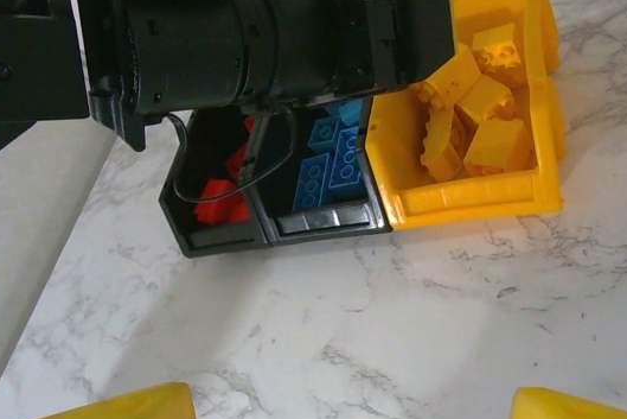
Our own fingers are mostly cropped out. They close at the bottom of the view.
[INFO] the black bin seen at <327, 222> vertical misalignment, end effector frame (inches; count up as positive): -3.2
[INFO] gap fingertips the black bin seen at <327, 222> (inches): 11.4
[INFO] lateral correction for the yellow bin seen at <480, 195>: right
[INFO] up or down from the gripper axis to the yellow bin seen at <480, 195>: down
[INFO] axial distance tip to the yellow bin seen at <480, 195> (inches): 8.8
